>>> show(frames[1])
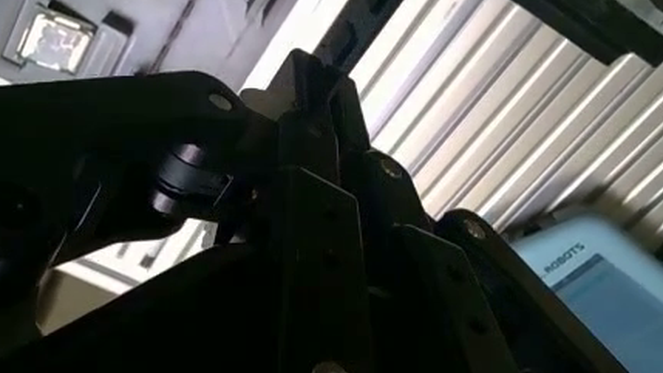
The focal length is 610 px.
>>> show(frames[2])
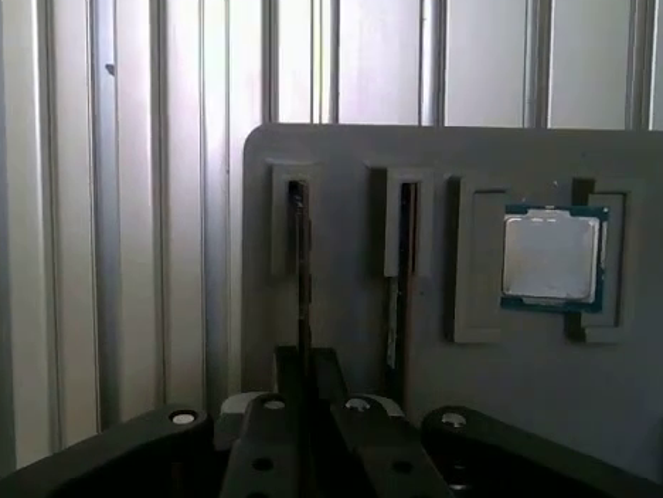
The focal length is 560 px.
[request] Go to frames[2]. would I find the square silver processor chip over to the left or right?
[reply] right
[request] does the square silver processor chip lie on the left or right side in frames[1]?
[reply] left
